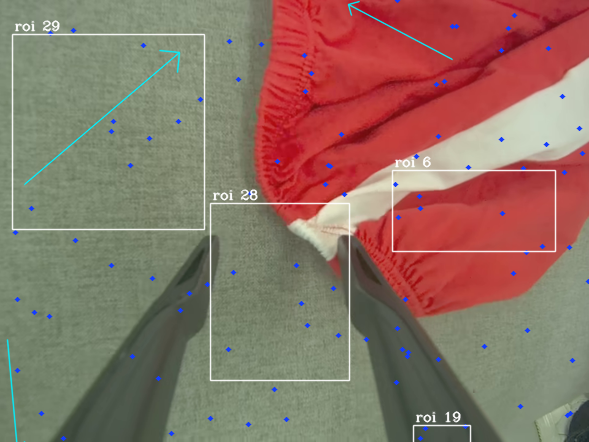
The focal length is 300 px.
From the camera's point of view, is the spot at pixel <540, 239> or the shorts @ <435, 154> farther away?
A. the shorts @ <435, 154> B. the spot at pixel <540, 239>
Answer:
B
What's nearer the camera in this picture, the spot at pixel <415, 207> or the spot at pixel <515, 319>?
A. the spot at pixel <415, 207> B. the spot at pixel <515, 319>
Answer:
A
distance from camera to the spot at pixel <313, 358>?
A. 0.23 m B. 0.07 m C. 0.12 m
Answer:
C
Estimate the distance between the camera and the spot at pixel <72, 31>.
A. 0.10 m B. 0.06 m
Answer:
A
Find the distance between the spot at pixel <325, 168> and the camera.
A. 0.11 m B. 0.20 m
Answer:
A
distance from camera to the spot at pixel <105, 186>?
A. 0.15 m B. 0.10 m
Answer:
B
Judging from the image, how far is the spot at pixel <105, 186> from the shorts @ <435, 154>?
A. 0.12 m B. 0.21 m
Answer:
A
